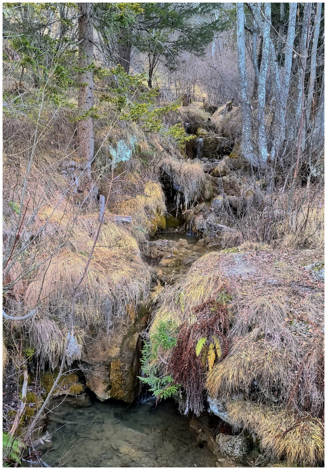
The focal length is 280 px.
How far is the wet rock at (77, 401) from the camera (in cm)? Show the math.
Edge pixels: (66, 402), (90, 397)
Actual size ≈ 30.5 cm
Apparent size = √((90 − 66)² + (402 − 397)²) = 25 px
Distance from the camera = focal length × actual size ÷ apparent size = 280 × 30.5 ÷ 25 = 341.6 cm
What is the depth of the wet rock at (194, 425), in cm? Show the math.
Edge pixels: (189, 421), (201, 430)
Actual size ≈ 16.3 cm
Apparent size = √((201 − 189)² + (430 − 421)²) = 15 px
Distance from the camera = focal length × actual size ÷ apparent size = 280 × 16.3 ÷ 15 = 304.3 cm
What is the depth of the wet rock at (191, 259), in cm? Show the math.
Edge pixels: (182, 265), (199, 253)
Actual size ≈ 40.2 cm
Apparent size = √((199 − 182)² + (265 − 253)²) = 21 px
Distance from the camera = focal length × actual size ÷ apparent size = 280 × 40.2 ÷ 21 = 536.0 cm
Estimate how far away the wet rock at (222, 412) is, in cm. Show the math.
Edge pixels: (207, 396), (234, 425)
Actual size ≈ 41.5 cm
Apparent size = √((234 − 207)² + (425 − 396)²) = 40 px
Distance from the camera = focal length × actual size ÷ apparent size = 280 × 41.5 ÷ 40 = 290.5 cm
